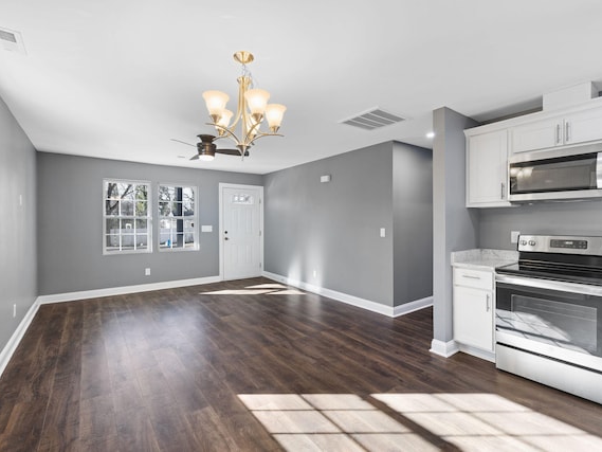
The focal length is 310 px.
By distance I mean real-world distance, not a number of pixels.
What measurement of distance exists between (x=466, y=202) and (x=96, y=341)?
14.4 feet

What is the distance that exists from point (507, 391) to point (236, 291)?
14.6 feet

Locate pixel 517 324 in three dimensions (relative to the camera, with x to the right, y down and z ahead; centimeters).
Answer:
(191, 87, 278)

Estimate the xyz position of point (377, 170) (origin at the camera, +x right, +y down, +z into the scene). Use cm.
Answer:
(113, -82, 468)

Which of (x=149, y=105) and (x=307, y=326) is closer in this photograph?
(x=149, y=105)

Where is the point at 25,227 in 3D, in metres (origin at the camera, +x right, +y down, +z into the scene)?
(-3.66, 0.01, 4.07)

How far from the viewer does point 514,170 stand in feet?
9.93

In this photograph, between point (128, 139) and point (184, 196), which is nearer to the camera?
point (128, 139)

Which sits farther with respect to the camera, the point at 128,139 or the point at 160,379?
the point at 128,139

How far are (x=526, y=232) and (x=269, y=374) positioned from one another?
2973 millimetres

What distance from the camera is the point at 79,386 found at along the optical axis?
253 cm

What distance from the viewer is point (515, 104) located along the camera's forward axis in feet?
10.2

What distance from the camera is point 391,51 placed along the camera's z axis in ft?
7.14

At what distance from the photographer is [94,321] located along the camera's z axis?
418 centimetres

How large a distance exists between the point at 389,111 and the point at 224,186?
14.7 ft

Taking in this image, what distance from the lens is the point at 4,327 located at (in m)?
2.98

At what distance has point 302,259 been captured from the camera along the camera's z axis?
619 centimetres

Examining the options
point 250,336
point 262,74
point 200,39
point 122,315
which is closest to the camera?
point 200,39

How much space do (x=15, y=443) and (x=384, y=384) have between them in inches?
101

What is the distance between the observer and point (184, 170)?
6.39 metres

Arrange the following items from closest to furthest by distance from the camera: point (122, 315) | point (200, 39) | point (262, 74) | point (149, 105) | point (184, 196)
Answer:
point (200, 39) → point (262, 74) → point (149, 105) → point (122, 315) → point (184, 196)

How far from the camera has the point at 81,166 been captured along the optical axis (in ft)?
17.6

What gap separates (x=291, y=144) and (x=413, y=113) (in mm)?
1837
